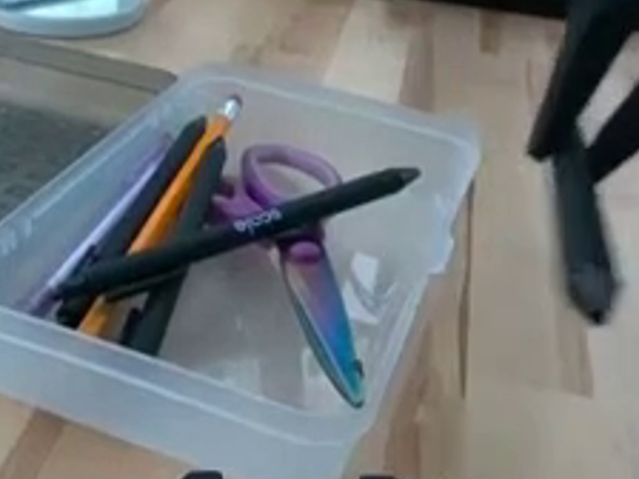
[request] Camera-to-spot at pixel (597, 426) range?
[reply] about 31.2cm
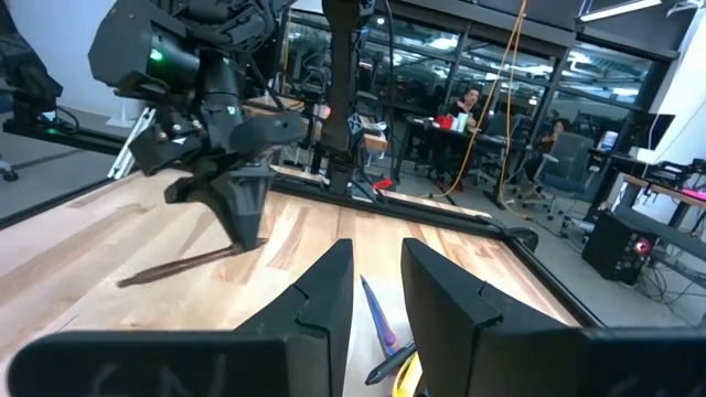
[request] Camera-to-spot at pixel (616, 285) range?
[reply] about 279.5cm
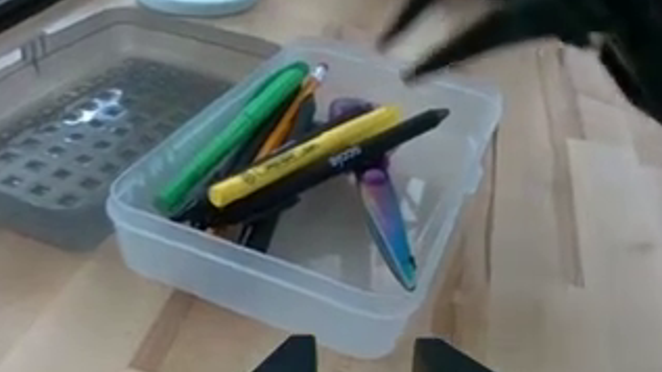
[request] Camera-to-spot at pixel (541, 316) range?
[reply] about 28.1cm
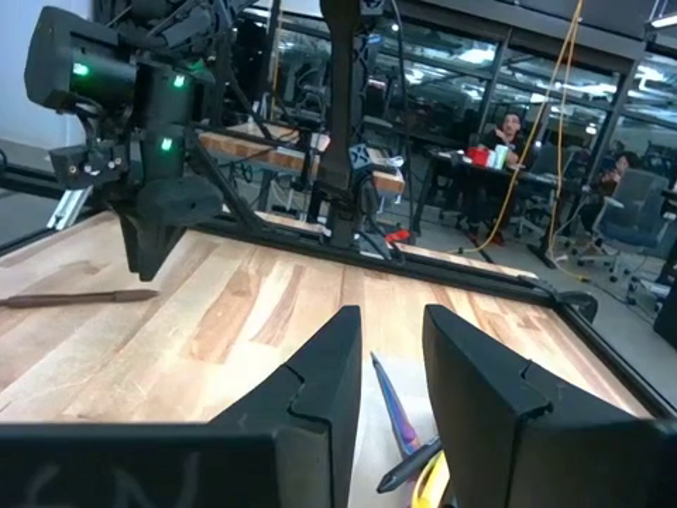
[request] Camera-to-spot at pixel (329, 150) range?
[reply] about 66.2cm
